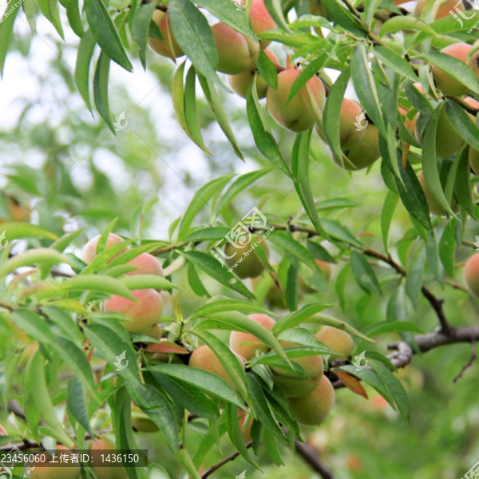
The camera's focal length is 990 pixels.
Operator: Say the depth of the red blushed peach near x=137, y=310.
1) 42.5 cm 2) 84.4 cm
Robot: 2) 84.4 cm
Operator: Kindly provide the distance between the green leaf near x=305, y=180 and the unripe green peach near x=298, y=102.
1) 12.9 cm 2) 6.9 cm
Robot: 2) 6.9 cm
Operator: How far away does the green leaf near x=305, y=180 sit from the point where this was shot?
1) 87.6 cm 2) 150.5 cm
Robot: 1) 87.6 cm
Operator: In this picture, how far from the camera is the unripe green peach near x=298, y=102?
1) 155.6 cm 2) 87.4 cm
Robot: 2) 87.4 cm
Operator: Tell me the distance from the viewpoint to the surface at x=255, y=63.
1) 87.0 cm 2) 148.9 cm
Robot: 1) 87.0 cm
Operator: Estimate the camera's range to the surface at x=309, y=407.
1) 398.5 cm 2) 193.1 cm 3) 93.6 cm 4) 822.4 cm
Robot: 3) 93.6 cm
Operator: From where this photo was taken, how far away is the surface at x=5, y=287?
1) 25.1 cm 2) 73.2 cm 3) 42.9 cm 4) 125.0 cm
Robot: 2) 73.2 cm
